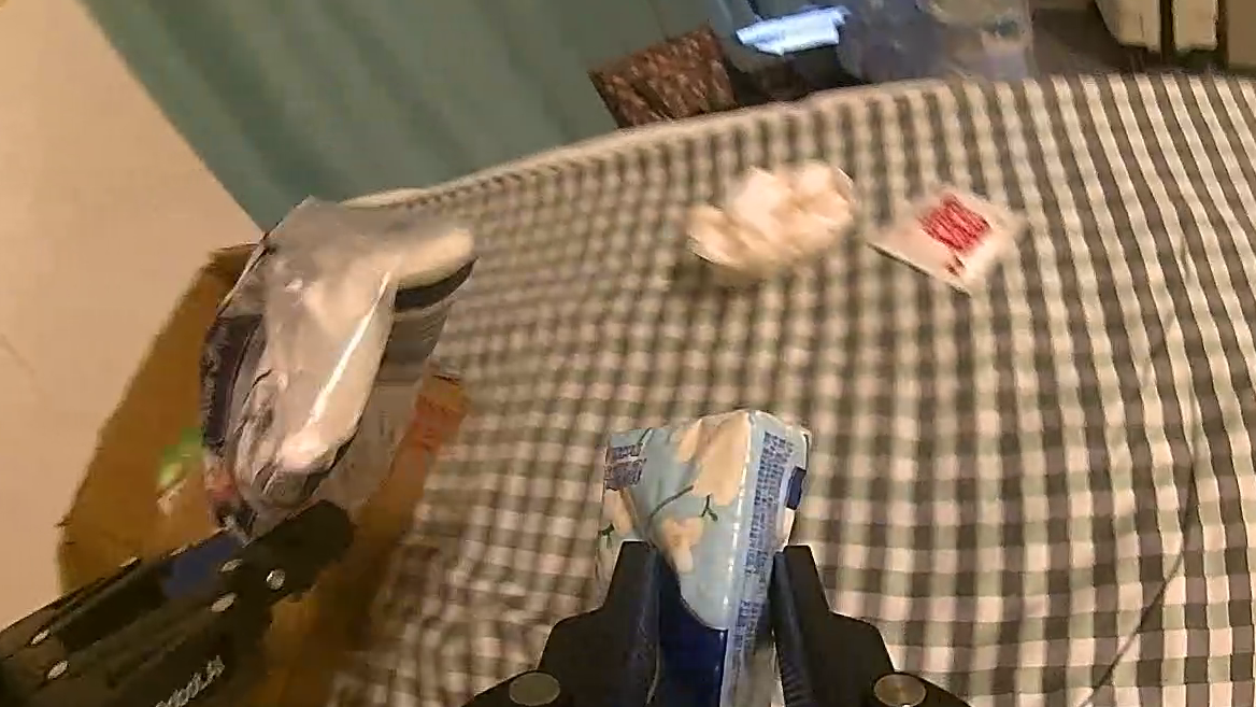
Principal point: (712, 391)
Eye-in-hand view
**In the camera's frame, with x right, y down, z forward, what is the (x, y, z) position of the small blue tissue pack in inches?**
0.0, 0.8, 4.2

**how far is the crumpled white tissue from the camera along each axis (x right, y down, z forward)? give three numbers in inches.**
1.0, -3.1, 12.0

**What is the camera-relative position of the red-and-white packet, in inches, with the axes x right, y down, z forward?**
4.3, -2.8, 11.4

